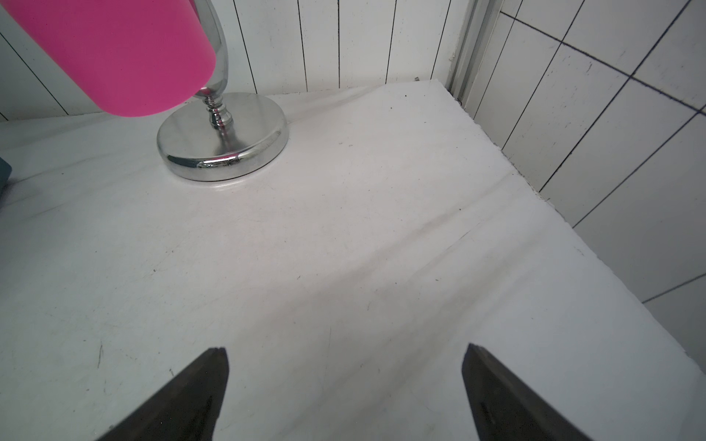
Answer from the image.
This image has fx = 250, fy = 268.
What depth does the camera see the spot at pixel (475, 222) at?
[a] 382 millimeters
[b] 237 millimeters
[b] 237 millimeters
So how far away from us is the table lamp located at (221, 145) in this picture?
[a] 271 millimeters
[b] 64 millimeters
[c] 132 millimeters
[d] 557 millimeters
[a] 271 millimeters
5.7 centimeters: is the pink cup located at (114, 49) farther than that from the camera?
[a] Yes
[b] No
[a] Yes
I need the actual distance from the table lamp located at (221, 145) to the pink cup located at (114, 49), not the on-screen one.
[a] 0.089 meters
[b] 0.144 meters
[b] 0.144 meters
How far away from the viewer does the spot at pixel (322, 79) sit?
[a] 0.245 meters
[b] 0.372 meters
[b] 0.372 meters
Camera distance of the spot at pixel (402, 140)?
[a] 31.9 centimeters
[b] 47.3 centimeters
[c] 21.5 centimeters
[a] 31.9 centimeters
